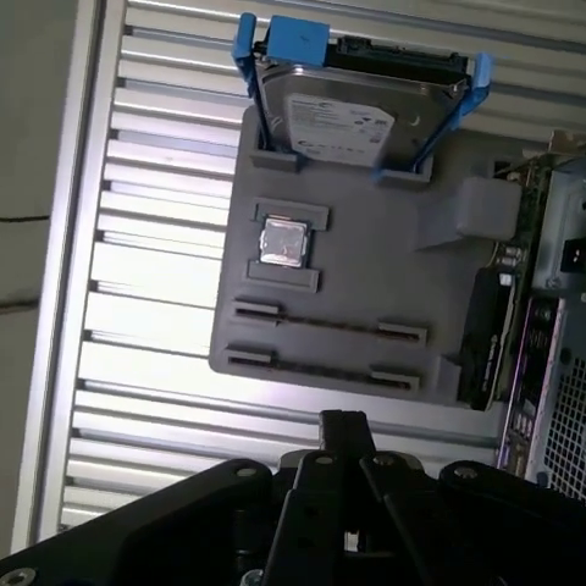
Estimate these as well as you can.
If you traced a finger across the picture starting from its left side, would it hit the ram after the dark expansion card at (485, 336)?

no

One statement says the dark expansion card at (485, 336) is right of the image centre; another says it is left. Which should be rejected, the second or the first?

the second

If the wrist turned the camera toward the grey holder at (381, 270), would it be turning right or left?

right

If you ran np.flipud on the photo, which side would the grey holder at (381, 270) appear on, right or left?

right

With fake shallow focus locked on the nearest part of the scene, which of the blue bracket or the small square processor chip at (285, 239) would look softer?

the small square processor chip

